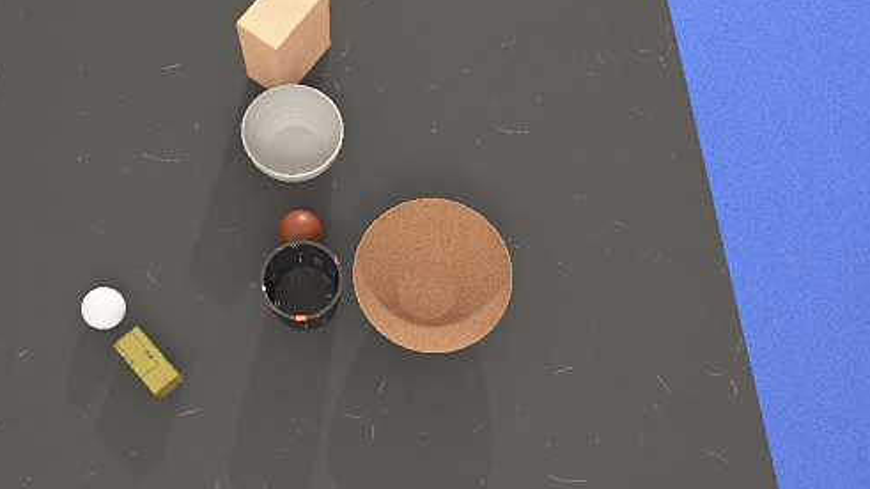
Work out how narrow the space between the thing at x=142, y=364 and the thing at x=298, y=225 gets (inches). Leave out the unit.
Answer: 6.2
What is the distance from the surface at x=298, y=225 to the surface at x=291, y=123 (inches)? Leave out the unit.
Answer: 5.3
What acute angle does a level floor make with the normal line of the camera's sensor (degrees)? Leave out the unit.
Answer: 72
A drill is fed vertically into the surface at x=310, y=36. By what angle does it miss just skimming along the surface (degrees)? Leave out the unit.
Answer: 0
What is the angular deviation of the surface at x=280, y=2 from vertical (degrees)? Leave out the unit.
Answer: 90
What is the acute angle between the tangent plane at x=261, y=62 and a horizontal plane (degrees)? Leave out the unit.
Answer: 90
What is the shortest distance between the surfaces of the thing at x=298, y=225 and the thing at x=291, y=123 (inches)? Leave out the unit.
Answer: 1.2
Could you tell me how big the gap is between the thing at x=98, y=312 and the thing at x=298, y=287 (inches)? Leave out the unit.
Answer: 5.4
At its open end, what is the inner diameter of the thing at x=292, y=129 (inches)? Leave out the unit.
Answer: 3.9
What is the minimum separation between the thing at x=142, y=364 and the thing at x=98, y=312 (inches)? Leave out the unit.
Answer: 0.7
